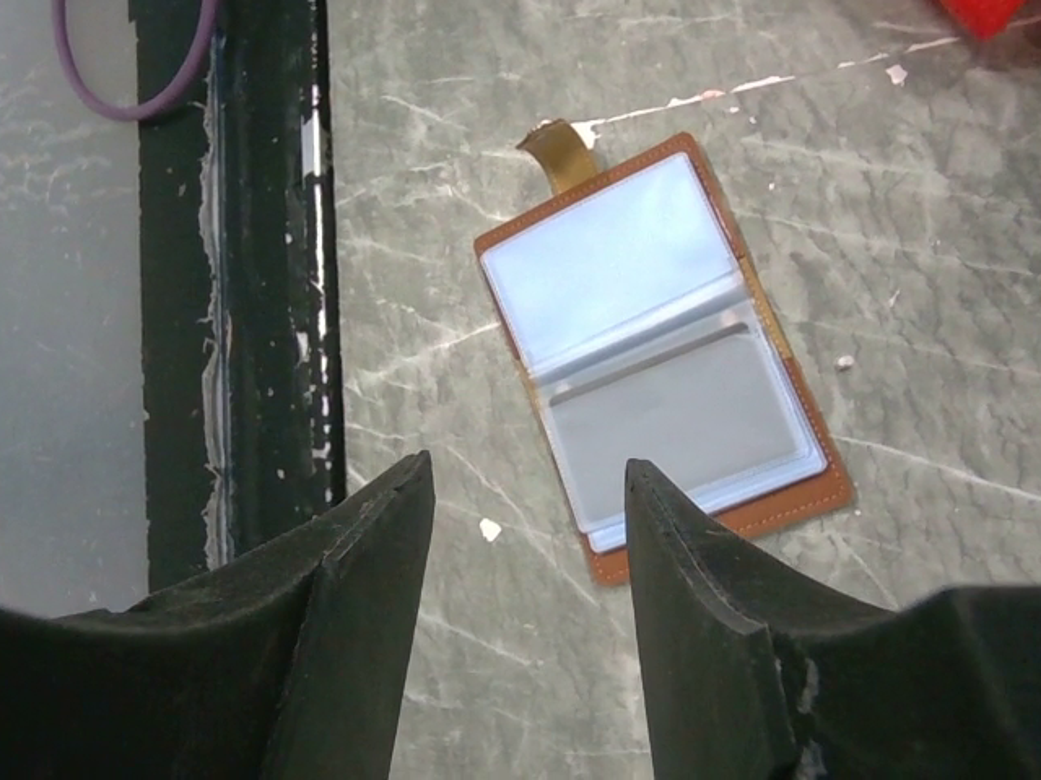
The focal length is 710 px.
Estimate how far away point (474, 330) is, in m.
0.319
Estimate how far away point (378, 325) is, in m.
0.336
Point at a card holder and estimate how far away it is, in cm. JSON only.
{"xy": [641, 325], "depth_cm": 28.4}
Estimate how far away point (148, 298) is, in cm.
38.1
